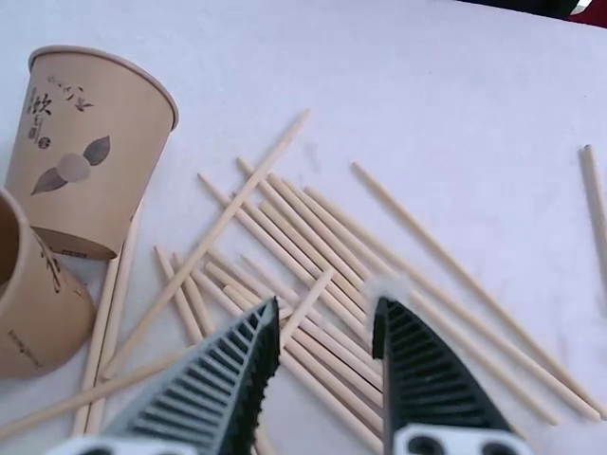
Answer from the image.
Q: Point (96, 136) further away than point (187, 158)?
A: No.
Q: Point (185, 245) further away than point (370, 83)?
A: No.
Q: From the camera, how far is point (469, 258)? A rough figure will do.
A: It's 224 mm away.
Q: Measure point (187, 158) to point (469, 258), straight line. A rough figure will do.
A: I get 155 mm.
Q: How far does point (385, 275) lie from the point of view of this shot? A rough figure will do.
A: Depth: 214 mm.
